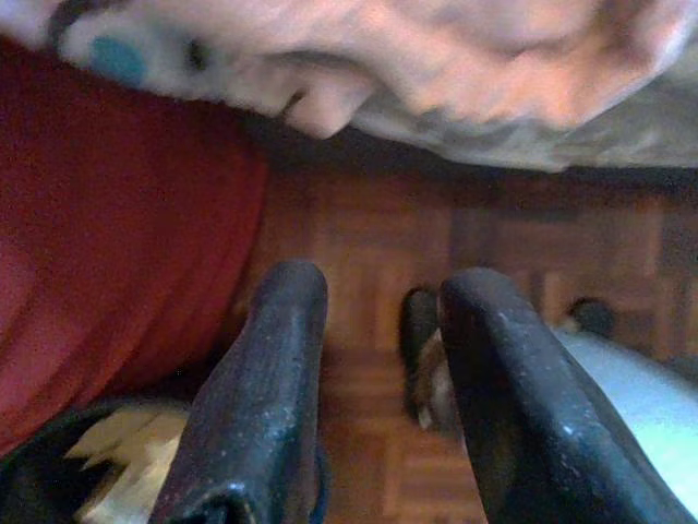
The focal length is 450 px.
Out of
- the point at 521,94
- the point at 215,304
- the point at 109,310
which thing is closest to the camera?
the point at 521,94

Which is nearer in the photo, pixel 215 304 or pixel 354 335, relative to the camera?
pixel 215 304

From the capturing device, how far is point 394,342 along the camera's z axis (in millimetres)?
656

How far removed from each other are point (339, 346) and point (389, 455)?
0.600ft

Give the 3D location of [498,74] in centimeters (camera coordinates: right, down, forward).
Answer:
(8.2, -10.3, 23.6)

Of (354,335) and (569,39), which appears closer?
(569,39)

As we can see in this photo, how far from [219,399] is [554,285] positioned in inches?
26.70

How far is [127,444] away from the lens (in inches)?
20.37

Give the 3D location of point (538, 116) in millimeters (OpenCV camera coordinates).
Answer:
(102, -80, 235)

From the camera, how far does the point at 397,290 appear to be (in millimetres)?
653

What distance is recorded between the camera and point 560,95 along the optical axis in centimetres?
22.3

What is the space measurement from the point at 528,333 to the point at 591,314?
26.20 inches

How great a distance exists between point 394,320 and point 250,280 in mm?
221

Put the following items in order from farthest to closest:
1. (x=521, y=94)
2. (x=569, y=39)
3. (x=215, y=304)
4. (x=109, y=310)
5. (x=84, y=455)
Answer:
(x=215, y=304) > (x=84, y=455) > (x=109, y=310) > (x=521, y=94) > (x=569, y=39)

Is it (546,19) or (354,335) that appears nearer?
(546,19)

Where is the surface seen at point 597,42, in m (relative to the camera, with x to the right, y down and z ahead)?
(0.114, -0.102, 0.198)

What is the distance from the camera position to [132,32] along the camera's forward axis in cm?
20.2

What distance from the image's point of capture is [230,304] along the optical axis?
24.61 inches

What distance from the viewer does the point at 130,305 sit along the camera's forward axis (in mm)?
399

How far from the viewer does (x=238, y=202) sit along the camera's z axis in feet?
1.824

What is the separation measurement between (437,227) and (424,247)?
3.5cm

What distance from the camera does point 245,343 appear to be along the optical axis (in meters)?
0.068

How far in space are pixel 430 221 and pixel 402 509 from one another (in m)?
0.438
